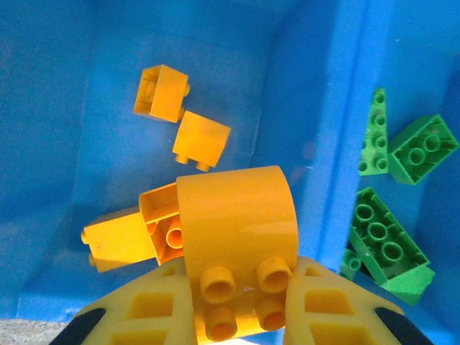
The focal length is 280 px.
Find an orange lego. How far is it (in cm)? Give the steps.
Location: (202, 136)
Endpoints: (178, 134), (222, 151)
Apparent span = sqrt((222 - 178)**2 + (151 - 134)**2) = 47 px
Physical span ~ 3.1 cm
Depth = focal length * physical span / apparent span = 280 * 3.1 / 47 = 18.5 cm
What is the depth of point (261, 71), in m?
0.21
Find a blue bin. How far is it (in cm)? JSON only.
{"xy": [288, 72], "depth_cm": 16.3}
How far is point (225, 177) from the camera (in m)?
0.09
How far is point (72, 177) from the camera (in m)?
0.20
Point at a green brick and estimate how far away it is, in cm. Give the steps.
Location: (427, 141)
Endpoints: (403, 130), (434, 167)
Apparent span = sqrt((434 - 403)**2 + (167 - 130)**2) = 48 px
Physical span ~ 3.6 cm
Depth = focal length * physical span / apparent span = 280 * 3.6 / 48 = 21.0 cm
